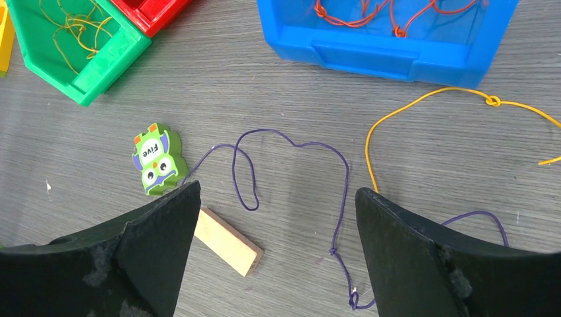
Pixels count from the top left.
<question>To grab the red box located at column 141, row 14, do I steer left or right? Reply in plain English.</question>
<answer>To bring the tool in line with the red box located at column 141, row 14, nudge it left.</answer>
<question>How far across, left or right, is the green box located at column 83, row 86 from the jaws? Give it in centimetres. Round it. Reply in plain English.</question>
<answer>The side-to-side move that centers the gripper on the green box located at column 83, row 86 is 23 cm left.</answer>
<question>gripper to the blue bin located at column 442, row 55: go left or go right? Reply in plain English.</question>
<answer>With respect to the fingers, the blue bin located at column 442, row 55 is located on the right.</answer>
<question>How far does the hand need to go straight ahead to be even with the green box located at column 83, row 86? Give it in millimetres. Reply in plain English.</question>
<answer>Counting only the direction the gripper points, the green box located at column 83, row 86 is ahead of the jaw tips by 196 mm.</answer>
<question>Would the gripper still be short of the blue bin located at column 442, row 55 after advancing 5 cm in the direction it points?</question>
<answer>Yes.</answer>
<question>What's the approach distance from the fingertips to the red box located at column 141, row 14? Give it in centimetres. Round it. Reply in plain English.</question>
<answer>Along the gripper's pointing direction, the red box located at column 141, row 14 lies ahead of the fingertips by 23 cm.</answer>
